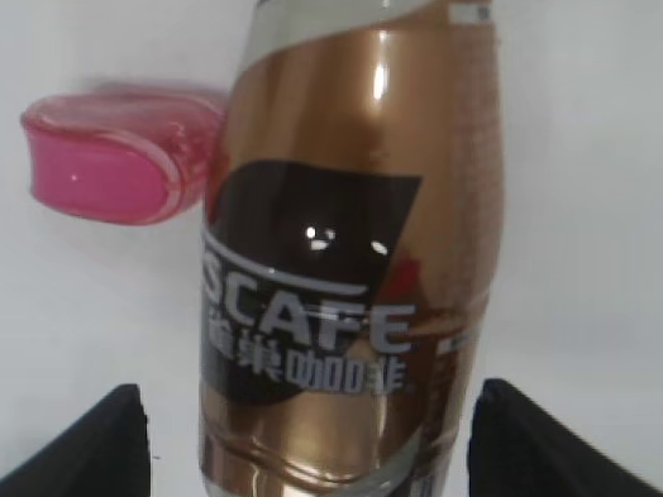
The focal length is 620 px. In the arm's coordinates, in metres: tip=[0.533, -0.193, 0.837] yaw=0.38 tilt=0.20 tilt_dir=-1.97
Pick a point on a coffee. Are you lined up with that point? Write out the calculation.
Coffee: pixel (340, 281)
Spot straight below the gripper: (305, 400)
Error right in the image: about 0.006 m
Error up in the image: about 0.032 m
Image right, in the arm's axes = (cos(yaw), sin(yaw)) = (cos(0.38), sin(0.38)) = (0.929, 0.371)
Image up, in the arm's axes = (-sin(yaw), cos(yaw)) = (-0.371, 0.929)
Move = error right * image right + error up * image up = 0.006 * (0.929, 0.371) + 0.032 * (-0.371, 0.929) = (-0.006, 0.032) m
Target = tip + move = (0.533, -0.193) + (-0.006, 0.032) = (0.527, -0.161) m
Distance to move = sqrt((-0.006)^2 + 0.032^2) = 0.033 m
Lined up (within 0.02 m)? 0.033 >= 0.02, so no
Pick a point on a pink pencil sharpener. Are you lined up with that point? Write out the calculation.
Pink pencil sharpener: pixel (113, 161)
Spot straight below the gripper: (305, 400)
Error right in the image: about -0.038 m
Error up in the image: about 0.040 m
Image right, in the arm's axes = (cos(yaw), sin(yaw)) = (cos(0.38), sin(0.38)) = (0.929, 0.371)
Image up, in the arm's axes = (-sin(yaw), cos(yaw)) = (-0.371, 0.929)
Move = error right * image right + error up * image up = -0.038 * (0.929, 0.371) + 0.040 * (-0.371, 0.929) = (-0.050, 0.023) m
Target = tip + move = (0.533, -0.193) + (-0.050, 0.023) = (0.483, -0.170) m
Distance to move = sqrt((-0.050)^2 + 0.023^2) = 0.055 m
Lined up (within 0.02 m)? 0.055 >= 0.02, so no
